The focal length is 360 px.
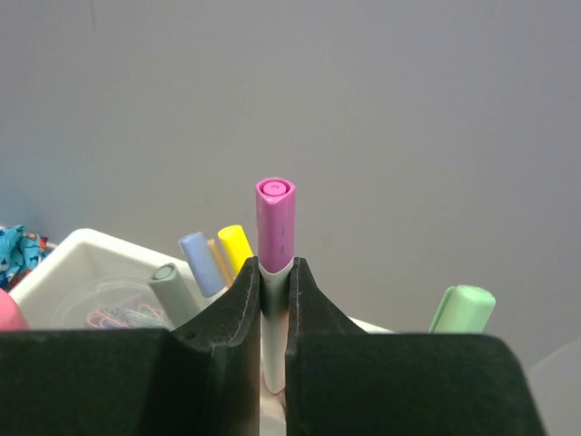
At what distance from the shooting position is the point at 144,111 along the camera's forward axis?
33.0 cm

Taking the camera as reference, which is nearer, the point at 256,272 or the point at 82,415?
the point at 82,415

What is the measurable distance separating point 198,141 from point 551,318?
16.05 inches

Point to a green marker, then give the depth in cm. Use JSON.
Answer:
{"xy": [461, 309], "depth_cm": 16.8}

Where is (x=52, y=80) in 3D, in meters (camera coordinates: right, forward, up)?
(-0.228, 0.333, 0.132)

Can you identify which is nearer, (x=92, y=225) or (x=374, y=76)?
(x=374, y=76)

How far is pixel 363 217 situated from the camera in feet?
1.139

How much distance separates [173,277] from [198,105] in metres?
0.217

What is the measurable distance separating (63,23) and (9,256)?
11.51 inches

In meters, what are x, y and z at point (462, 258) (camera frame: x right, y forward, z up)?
(0.168, 0.351, -0.038)

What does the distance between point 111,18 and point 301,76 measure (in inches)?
6.36

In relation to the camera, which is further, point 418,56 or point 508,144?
point 508,144

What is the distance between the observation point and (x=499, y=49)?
0.236 meters

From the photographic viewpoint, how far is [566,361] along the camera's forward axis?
0.388m

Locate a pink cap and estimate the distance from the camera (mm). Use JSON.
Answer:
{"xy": [275, 227], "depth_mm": 109}

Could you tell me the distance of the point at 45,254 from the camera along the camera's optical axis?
0.471 m

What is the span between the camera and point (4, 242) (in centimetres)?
43.0

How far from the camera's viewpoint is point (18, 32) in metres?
0.311

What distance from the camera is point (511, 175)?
28.7cm
